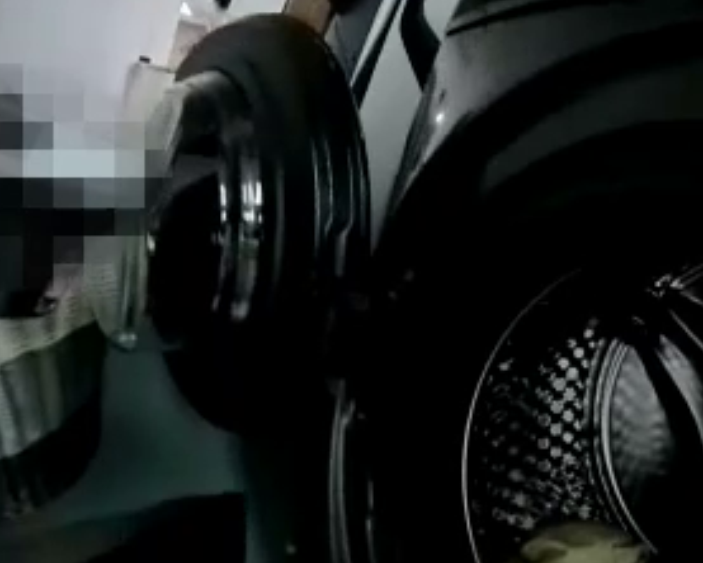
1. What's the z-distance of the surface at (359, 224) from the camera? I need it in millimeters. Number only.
309
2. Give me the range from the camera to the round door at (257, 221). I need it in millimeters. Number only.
334
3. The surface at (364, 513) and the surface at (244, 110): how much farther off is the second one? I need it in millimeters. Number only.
47
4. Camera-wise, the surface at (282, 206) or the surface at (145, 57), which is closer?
surface at (282, 206)
